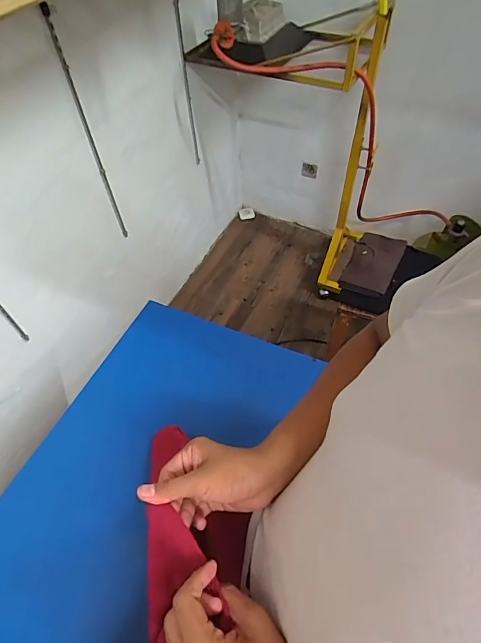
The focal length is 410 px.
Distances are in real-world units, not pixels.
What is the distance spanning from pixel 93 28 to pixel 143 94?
11.13 inches

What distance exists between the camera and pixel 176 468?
0.458 m

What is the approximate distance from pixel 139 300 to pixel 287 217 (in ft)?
3.196

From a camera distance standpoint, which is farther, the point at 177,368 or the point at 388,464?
the point at 177,368

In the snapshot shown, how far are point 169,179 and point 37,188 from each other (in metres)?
0.733

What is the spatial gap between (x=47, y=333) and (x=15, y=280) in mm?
233

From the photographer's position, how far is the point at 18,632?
25.11 inches

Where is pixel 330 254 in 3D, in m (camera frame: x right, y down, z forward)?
(0.404, -0.302, 1.836)

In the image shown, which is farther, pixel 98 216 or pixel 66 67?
pixel 98 216

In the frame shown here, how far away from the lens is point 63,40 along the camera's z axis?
107.7 cm

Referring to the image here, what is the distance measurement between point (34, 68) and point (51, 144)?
172mm

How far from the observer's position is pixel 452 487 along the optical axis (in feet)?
0.718

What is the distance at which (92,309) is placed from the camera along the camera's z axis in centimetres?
146.5

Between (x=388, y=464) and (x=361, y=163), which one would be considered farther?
(x=361, y=163)

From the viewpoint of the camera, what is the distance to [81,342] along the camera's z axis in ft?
4.771

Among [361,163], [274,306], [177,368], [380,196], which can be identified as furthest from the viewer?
[274,306]

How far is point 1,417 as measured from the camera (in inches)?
50.31

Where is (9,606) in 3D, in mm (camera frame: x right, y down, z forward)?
(-377, 464, 663)

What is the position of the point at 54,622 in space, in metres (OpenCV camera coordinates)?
(-0.302, 0.487, 0.658)

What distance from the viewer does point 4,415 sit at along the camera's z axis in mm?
1284

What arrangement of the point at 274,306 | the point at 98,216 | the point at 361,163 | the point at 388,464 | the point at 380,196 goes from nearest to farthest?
the point at 388,464, the point at 98,216, the point at 361,163, the point at 380,196, the point at 274,306

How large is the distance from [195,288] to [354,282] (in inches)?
36.16

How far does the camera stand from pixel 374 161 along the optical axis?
160.2 cm
